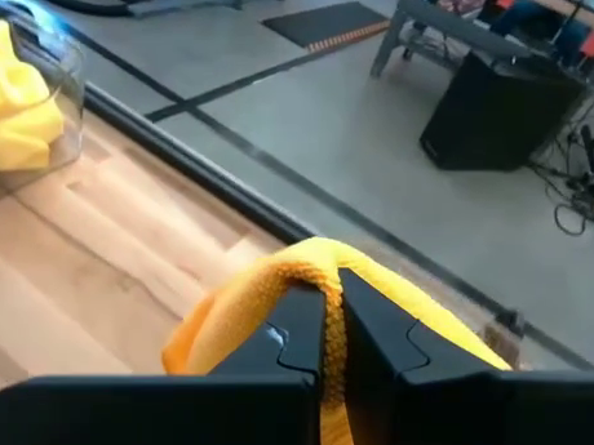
What is the depth value of the spot at column 208, row 271? Tell me briefly. -> Estimated at 0.38m.
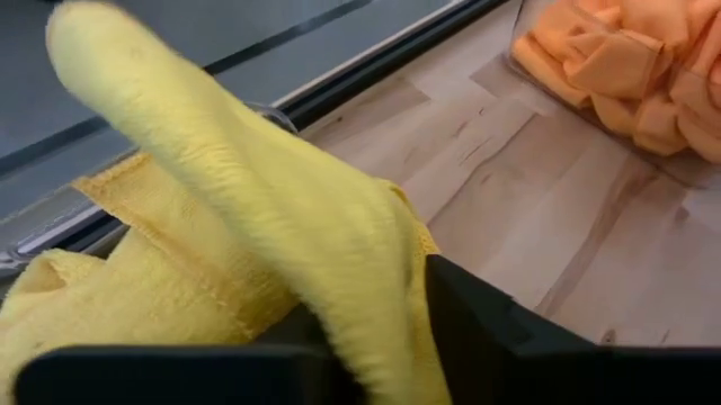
What is the depth value of the spot at column 198, row 136? Tell me briefly. -> Estimated at 0.09m.
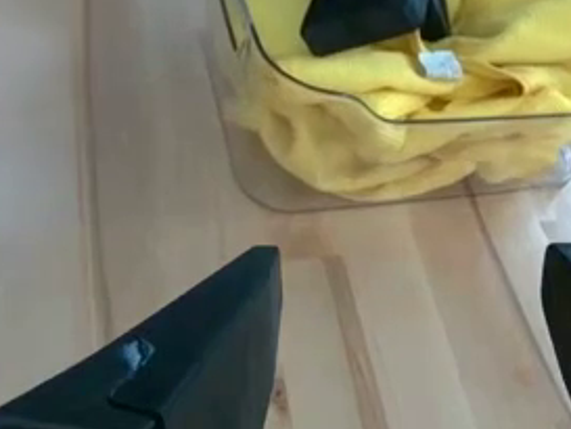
What is the depth value of the spot at column 402, row 187? Tell me briefly. -> Estimated at 0.37m.
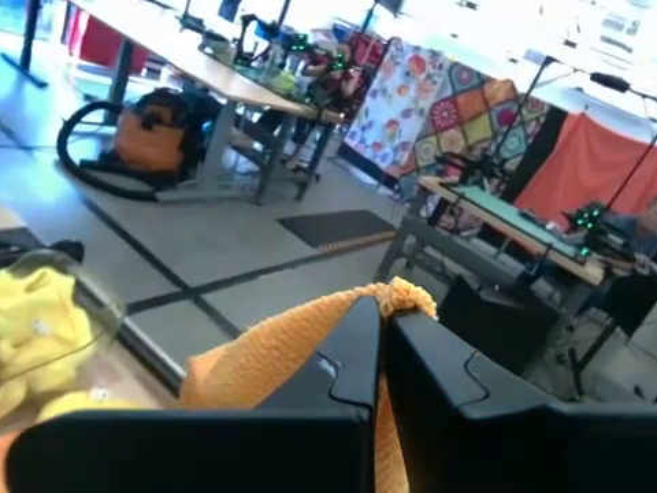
What is the depth value of the spot at column 586, row 125? Tell me briefly. -> Estimated at 3.88m.
